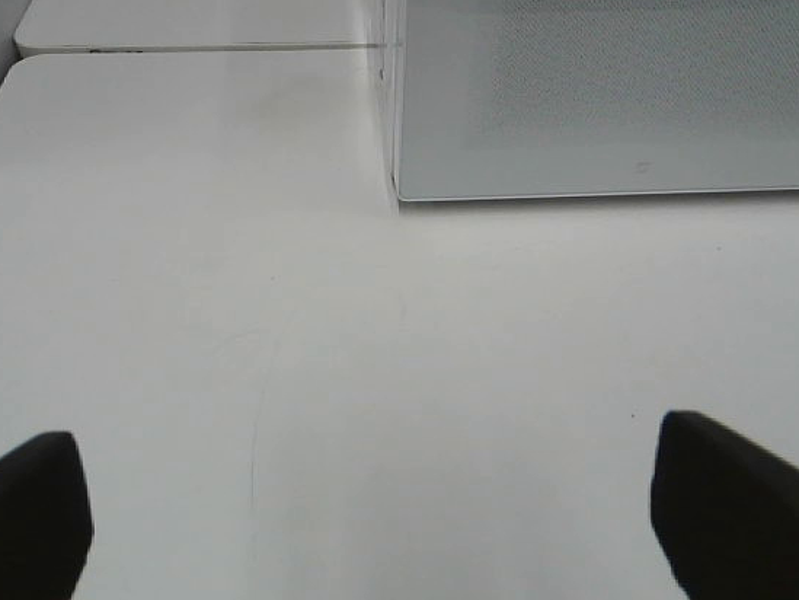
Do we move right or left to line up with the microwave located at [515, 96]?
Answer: right
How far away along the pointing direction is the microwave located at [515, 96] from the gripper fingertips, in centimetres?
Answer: 38.7
